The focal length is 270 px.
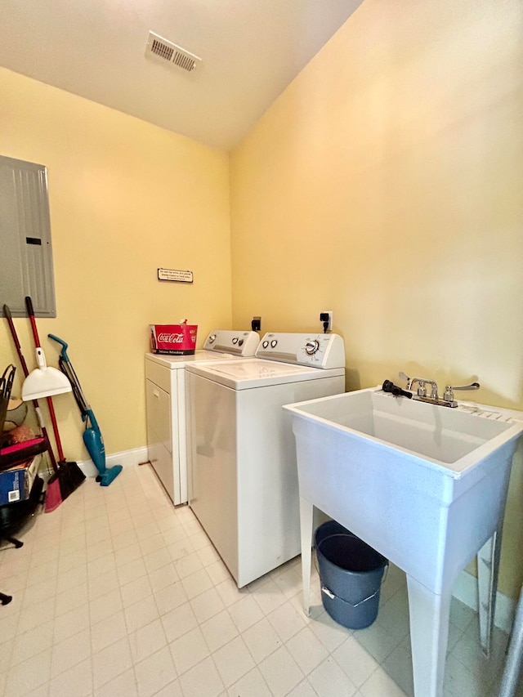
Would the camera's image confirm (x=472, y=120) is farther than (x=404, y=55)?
No

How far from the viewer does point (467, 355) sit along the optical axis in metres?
1.08

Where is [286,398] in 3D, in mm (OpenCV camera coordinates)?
(112, 225, 1228)

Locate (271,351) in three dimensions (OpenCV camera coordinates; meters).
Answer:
(0.07, 0.02, 1.77)

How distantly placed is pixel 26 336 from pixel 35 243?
2.05 ft

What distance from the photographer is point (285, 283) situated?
6.62ft

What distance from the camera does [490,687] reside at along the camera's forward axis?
0.86 metres

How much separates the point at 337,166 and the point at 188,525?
7.39 feet

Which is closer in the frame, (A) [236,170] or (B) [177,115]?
(B) [177,115]

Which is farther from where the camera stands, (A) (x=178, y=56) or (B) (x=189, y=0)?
(A) (x=178, y=56)

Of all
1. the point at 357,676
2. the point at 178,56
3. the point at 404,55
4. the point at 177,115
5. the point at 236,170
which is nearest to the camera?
the point at 357,676

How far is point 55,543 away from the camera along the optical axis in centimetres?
144

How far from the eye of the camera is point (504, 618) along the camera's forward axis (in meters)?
1.03

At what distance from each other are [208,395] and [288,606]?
0.94 metres

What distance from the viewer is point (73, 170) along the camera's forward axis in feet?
6.37

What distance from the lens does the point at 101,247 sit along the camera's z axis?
2.06 m

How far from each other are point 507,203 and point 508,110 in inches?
12.4

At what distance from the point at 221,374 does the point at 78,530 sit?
128 cm

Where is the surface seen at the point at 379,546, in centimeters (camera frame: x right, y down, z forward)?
(33, 55, 76)

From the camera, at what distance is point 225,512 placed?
124 centimetres

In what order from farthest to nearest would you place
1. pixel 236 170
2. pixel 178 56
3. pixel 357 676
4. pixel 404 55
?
pixel 236 170, pixel 178 56, pixel 404 55, pixel 357 676

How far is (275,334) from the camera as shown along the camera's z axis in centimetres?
181

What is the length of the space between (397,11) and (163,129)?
5.83 feet
